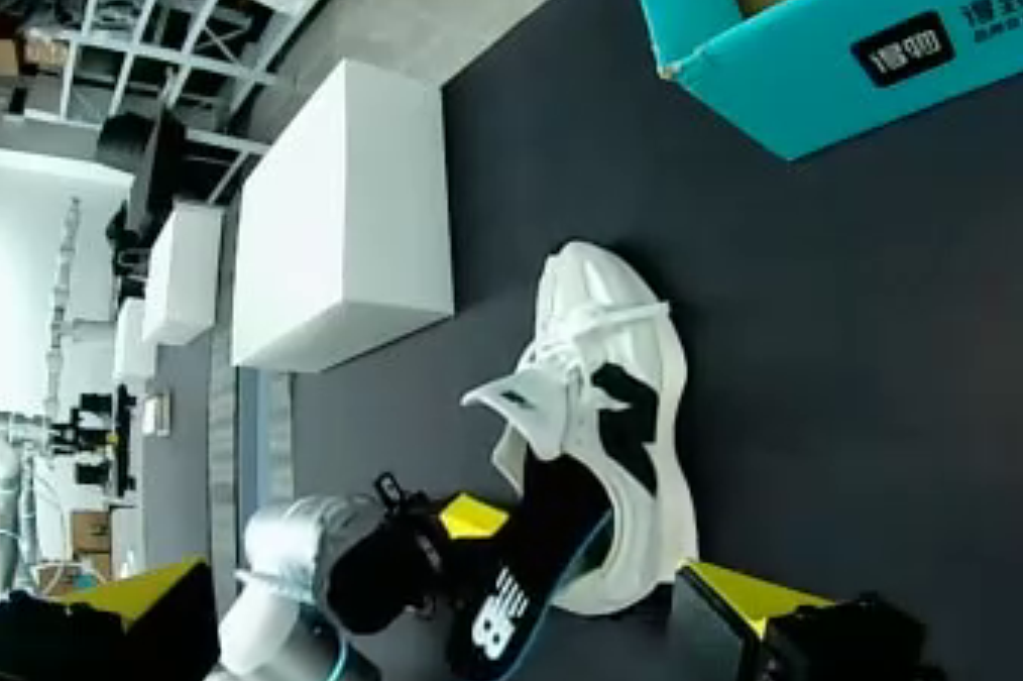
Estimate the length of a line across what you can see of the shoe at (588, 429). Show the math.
Actual size ~ 14.7 cm
Opposite edges: (501, 470), (683, 386)
Size in the image = sqrt((683 - 501)**2 + (470 - 386)**2) = 200 px
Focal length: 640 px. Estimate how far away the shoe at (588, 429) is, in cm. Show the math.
Depth = focal length * actual size / size in the image = 640 * 14.7 / 200 = 47.0 cm
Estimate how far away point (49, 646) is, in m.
0.061
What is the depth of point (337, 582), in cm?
43.8
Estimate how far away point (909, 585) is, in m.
0.291
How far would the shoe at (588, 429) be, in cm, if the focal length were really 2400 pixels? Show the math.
Depth = focal length * actual size / size in the image = 2400 * 14.7 / 200 = 176.4 cm
